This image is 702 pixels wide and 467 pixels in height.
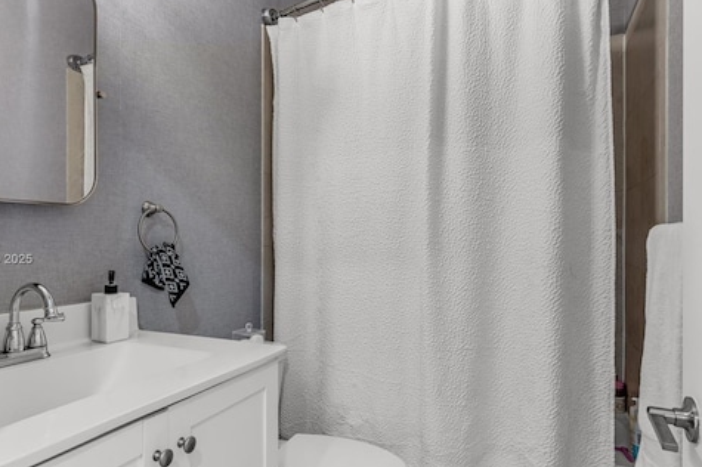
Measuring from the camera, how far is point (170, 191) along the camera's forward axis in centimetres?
165

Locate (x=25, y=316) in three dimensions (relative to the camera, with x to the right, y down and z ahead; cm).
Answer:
(-77, 20, 116)

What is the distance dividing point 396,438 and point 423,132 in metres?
1.06

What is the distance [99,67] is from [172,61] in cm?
31

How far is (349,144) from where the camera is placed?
190cm

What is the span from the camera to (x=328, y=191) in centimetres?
193

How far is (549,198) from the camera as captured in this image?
164cm

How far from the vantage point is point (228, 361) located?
110 cm

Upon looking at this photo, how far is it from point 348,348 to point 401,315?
24cm

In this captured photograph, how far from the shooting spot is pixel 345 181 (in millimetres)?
1903

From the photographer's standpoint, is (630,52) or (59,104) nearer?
(59,104)

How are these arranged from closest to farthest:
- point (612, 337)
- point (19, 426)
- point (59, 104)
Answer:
point (19, 426), point (59, 104), point (612, 337)

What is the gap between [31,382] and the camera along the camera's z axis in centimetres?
106

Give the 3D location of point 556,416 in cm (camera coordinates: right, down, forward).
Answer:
(62, 56, 160)

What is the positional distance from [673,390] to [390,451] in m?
0.98

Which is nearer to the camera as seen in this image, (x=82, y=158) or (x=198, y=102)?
(x=82, y=158)

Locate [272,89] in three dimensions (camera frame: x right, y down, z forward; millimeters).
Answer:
(-338, -613, 2228)

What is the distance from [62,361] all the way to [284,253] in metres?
1.00

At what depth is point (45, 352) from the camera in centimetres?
113

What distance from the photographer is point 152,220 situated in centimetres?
157

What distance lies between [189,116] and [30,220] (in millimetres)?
692

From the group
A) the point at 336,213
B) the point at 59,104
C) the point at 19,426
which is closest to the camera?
the point at 19,426
